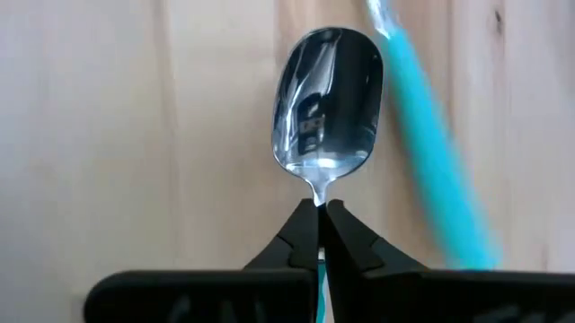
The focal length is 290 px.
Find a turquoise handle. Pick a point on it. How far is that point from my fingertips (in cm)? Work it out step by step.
Where the fingertips would meet: at (317, 212), depth: about 10.9 cm
Turquoise handle: at (454, 216), depth: about 13.3 cm
Ahead = object depth - fingertip depth = 13.3 - 10.9 = 2.4 cm
Right of the fingertips: about 6.5 cm
Down from the fingertips: about 0.6 cm
Distance = sqrt(ahead^2 + right^2 + down^2) = sqrt(2.4^2 + 6.5^2 + 0.6^2) = 7.0 cm
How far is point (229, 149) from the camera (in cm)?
11.7
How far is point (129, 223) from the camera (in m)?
0.113
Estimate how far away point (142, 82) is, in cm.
11.0
